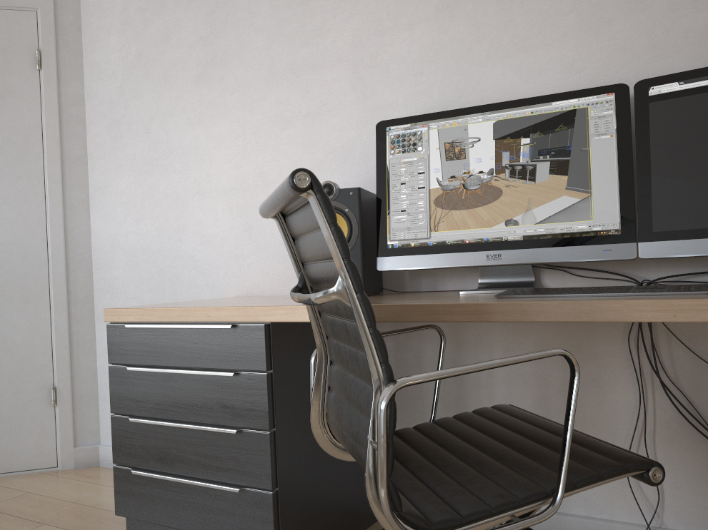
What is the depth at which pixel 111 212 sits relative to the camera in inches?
111

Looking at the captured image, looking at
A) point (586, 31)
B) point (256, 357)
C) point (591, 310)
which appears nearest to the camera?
point (591, 310)

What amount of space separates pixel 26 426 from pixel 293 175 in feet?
7.96

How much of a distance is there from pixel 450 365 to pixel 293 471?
610 mm

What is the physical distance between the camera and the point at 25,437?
9.17 ft

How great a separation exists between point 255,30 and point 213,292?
1.02 metres

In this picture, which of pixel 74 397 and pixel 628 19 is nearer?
pixel 628 19

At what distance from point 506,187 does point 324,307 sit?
72 centimetres

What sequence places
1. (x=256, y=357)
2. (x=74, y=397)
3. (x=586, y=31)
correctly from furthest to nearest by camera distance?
(x=74, y=397)
(x=586, y=31)
(x=256, y=357)

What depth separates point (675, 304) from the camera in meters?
1.15

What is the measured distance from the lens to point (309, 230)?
1.19 metres

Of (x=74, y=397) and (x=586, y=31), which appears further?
(x=74, y=397)

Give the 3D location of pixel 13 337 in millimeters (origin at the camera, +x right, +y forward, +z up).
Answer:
(-1502, 2792, -318)

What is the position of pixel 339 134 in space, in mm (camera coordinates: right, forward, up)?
(-50, 2203, 454)

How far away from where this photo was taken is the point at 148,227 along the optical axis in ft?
8.84

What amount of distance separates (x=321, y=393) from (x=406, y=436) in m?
0.22

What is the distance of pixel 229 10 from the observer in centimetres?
244

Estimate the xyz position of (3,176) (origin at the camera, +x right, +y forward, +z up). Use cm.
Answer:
(-155, 280, 39)

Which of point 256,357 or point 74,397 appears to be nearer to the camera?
point 256,357

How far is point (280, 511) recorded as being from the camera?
164cm

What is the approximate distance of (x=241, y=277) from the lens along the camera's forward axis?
2438 mm

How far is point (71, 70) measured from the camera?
2.88m

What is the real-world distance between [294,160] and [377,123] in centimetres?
46
